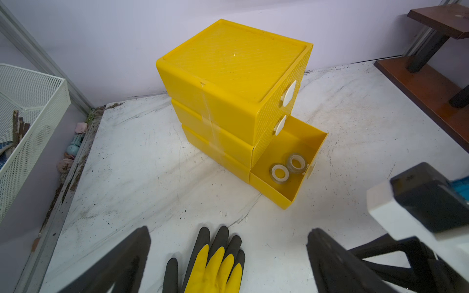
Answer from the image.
Using the gripper's own axes, the move from the fingertips to the drawer at 233,73 is 0.005 m right, 0.064 m up and 0.209 m forward.
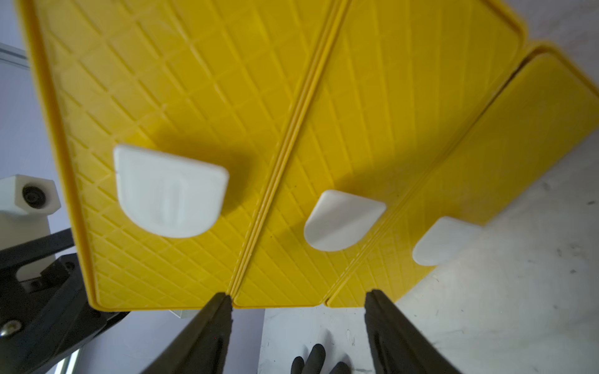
Using the gripper's own axes, the move from the fingertips to the yellow plastic drawer at 541,114 is 0.111 m right, 0.071 m up and 0.036 m forward.
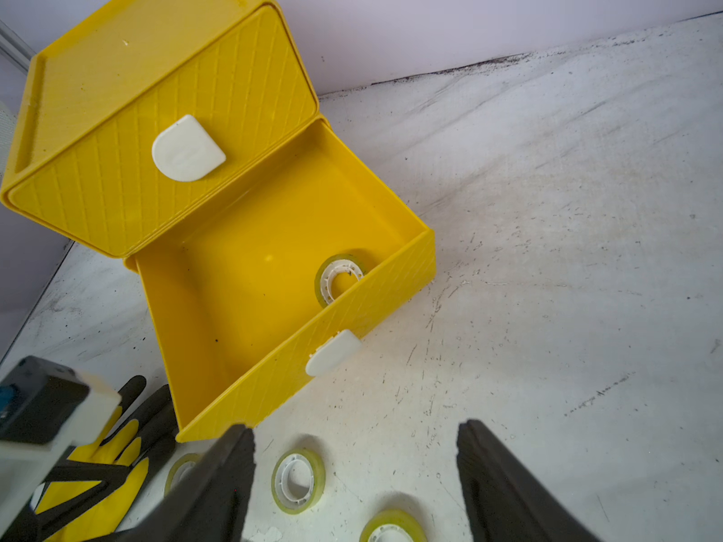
Using the gripper's own axes, the move from the fingertips to the yellow tape roll at 392,522 is 0.028 m right, 0.167 m down and 0.057 m forward.
